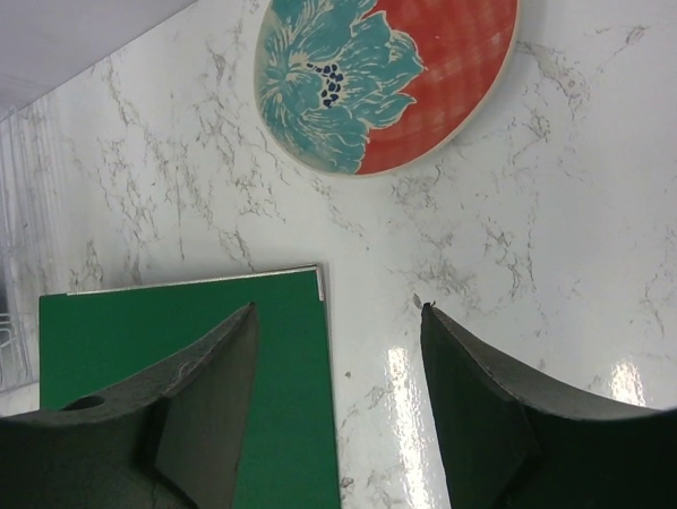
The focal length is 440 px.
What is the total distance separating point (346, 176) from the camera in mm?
324

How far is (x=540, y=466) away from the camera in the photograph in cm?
6.0

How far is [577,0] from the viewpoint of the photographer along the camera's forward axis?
284mm

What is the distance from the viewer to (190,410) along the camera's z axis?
84 millimetres

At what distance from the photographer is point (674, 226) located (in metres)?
0.250

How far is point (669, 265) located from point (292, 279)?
10.01 inches

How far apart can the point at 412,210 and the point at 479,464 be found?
255 mm

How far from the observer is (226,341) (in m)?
0.110

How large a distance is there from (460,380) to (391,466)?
25.6 cm

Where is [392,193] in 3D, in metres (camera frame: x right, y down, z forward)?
(0.041, -0.047, 0.338)

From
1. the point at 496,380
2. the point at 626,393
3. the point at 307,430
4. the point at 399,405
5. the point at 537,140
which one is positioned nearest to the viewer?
the point at 496,380

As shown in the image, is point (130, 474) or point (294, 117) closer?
point (130, 474)

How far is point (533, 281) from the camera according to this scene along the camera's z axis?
0.285 metres

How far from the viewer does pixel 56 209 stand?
1.855 feet

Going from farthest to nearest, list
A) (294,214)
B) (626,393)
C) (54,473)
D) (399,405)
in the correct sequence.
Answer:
1. (294,214)
2. (399,405)
3. (626,393)
4. (54,473)

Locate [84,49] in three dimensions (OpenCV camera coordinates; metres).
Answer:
(-0.300, -0.242, 0.521)

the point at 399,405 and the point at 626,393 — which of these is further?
the point at 399,405

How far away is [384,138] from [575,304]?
0.172m

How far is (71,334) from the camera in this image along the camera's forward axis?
0.408m

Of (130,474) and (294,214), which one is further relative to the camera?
(294,214)

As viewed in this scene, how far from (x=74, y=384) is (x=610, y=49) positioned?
0.497 m

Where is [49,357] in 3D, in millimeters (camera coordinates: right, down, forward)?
(-269, 96, 411)

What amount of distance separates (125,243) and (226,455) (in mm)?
439
